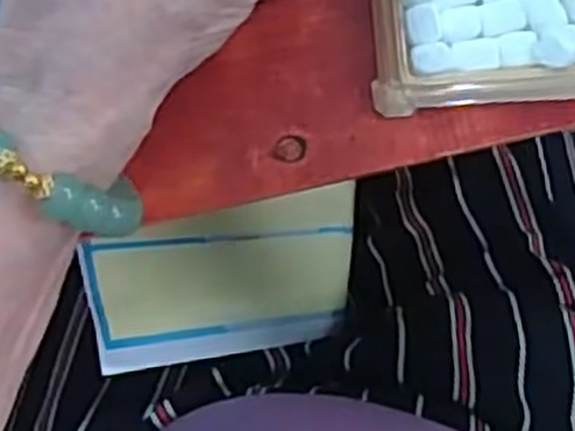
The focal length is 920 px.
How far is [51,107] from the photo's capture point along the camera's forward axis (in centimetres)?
19.5

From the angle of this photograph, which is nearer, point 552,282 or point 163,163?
point 163,163

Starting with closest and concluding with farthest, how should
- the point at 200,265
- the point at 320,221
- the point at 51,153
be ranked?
the point at 51,153 < the point at 200,265 < the point at 320,221

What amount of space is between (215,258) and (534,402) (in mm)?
152

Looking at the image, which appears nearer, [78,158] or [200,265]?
[78,158]

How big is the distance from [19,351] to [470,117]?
142mm

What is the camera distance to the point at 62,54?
0.636 feet

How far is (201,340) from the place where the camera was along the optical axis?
0.392 m

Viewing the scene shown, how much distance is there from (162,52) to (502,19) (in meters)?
0.114

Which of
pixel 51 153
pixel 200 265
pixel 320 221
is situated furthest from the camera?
pixel 320 221

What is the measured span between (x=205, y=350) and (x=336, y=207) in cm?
11.6

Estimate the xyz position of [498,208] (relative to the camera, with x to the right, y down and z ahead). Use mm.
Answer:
(104, -4, 446)

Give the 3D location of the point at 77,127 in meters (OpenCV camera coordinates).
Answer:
(-0.044, -0.019, 0.196)

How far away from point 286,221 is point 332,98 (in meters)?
0.181

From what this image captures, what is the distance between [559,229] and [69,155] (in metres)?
0.307

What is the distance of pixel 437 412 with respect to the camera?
0.387 meters

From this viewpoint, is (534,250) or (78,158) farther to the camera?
(534,250)

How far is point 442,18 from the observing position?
264 mm

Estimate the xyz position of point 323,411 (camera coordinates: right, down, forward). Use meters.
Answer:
(0.015, 0.079, 0.379)

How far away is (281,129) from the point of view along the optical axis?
27.3 centimetres

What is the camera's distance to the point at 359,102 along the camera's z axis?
273 mm

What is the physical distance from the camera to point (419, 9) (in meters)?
0.259

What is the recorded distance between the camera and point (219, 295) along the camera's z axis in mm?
405
